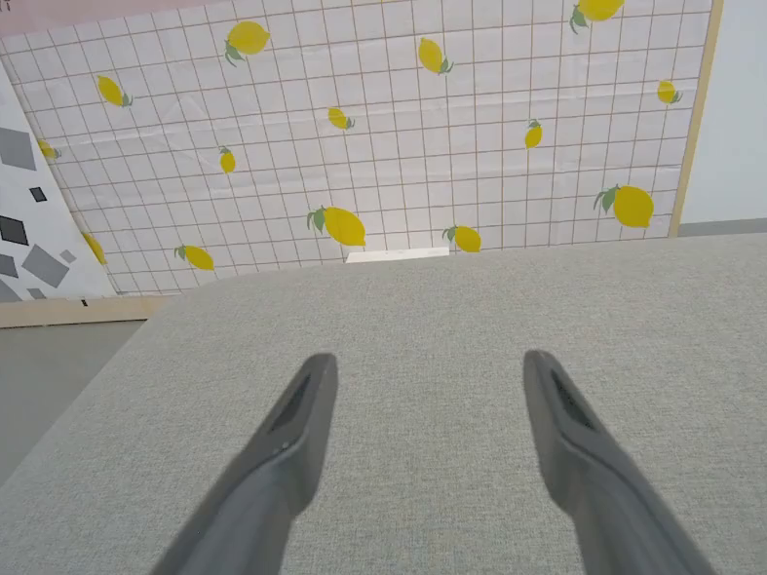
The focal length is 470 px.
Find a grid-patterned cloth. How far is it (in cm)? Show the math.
Pixel: (432, 167)
Endpoints: (52, 163), (695, 90)
Span in the image = sqrt((695 - 52)^2 + (163 - 90)^2) = 647 px
Physical span: about 123.3 cm
Distance from the camera = focal length * physical span / span in the image = 470 * 123.3 / 647 = 89.6 cm
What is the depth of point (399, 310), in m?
0.399
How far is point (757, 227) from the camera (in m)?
1.139
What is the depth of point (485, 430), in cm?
27.9
